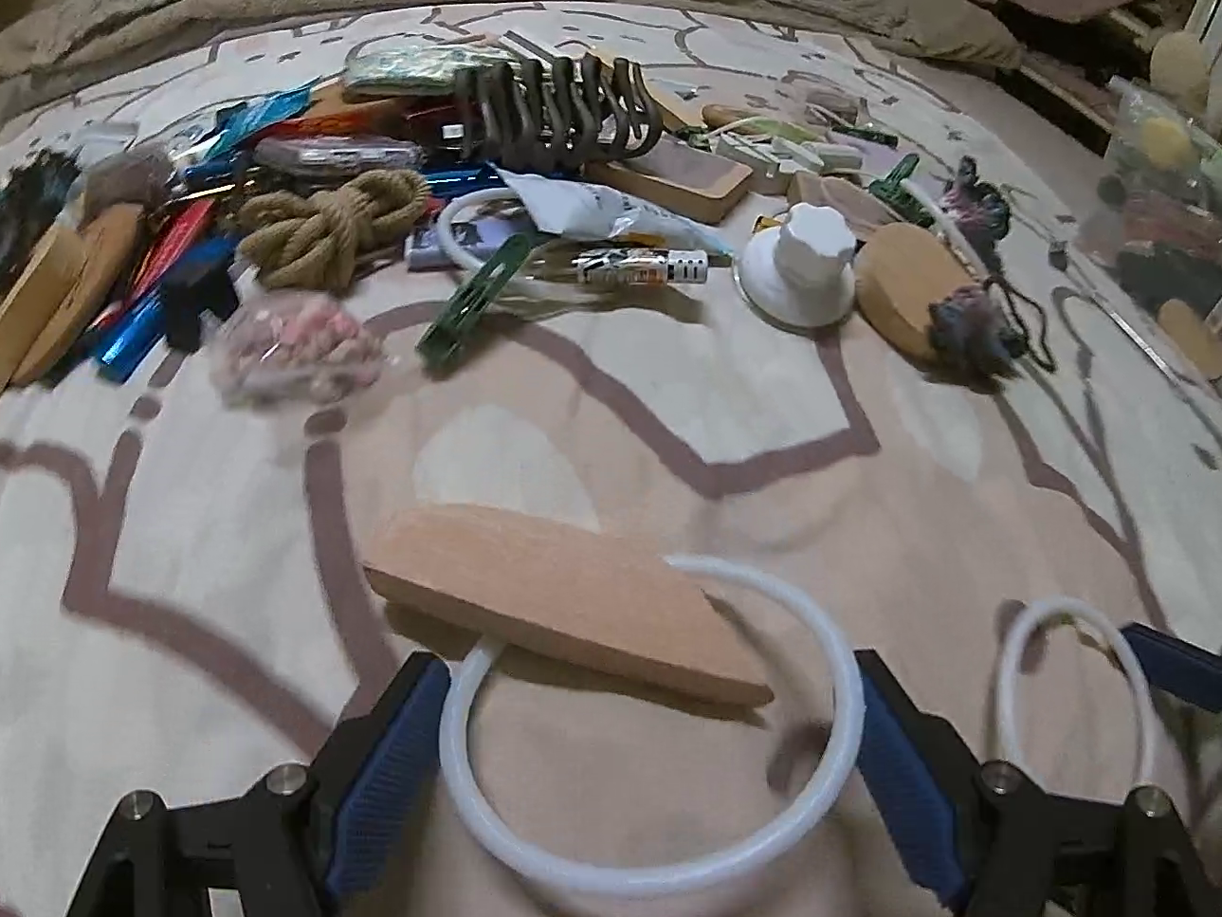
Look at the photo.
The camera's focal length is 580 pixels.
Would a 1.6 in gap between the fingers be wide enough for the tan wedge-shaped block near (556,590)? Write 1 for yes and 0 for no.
1
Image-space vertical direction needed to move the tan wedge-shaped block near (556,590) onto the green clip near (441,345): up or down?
up
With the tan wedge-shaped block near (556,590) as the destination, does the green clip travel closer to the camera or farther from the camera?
closer
